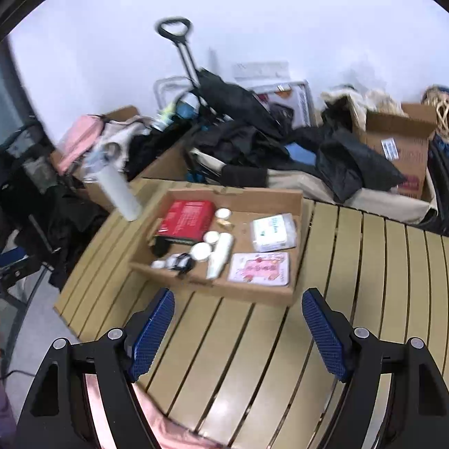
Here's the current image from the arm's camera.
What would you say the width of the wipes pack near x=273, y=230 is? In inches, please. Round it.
Best guess: 3 in.
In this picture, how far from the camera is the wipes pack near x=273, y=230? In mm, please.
That's 388 mm.
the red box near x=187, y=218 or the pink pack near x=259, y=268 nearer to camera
Should be the pink pack.
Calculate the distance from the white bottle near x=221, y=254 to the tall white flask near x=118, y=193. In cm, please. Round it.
I'd say 32 cm.
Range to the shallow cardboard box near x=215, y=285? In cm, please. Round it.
About 33 cm from the camera.
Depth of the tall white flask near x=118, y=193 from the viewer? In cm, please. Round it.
Its depth is about 48 cm.
